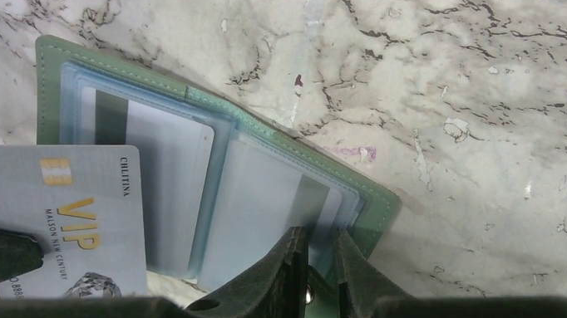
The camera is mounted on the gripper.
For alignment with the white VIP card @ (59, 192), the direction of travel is left.
